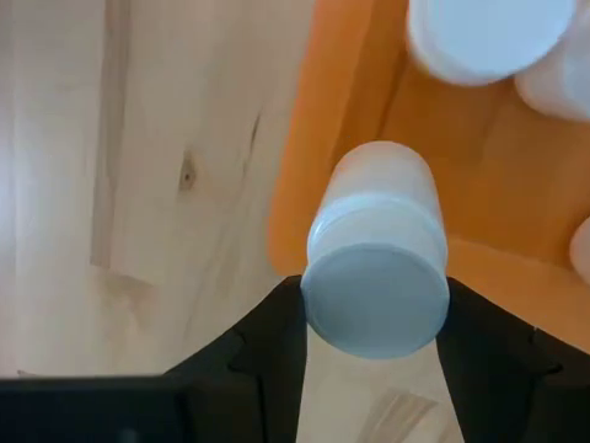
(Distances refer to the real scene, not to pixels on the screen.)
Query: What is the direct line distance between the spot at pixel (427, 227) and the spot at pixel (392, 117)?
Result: 8.9cm
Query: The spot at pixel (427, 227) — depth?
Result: 9.8cm
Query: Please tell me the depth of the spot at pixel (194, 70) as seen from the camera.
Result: 20.1cm
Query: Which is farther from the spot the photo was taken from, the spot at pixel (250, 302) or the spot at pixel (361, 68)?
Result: The spot at pixel (250, 302)
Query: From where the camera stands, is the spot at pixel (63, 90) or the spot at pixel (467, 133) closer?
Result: The spot at pixel (467, 133)
